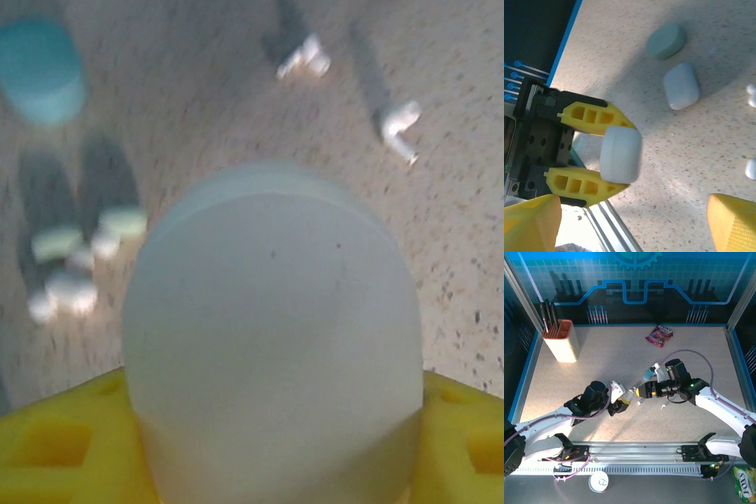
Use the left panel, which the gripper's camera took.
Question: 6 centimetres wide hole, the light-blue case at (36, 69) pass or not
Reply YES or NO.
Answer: YES.

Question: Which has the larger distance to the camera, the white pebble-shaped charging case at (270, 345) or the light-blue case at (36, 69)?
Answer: I'd go with the light-blue case.

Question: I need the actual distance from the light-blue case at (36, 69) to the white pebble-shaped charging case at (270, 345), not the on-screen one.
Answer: Close to 23.2 centimetres.

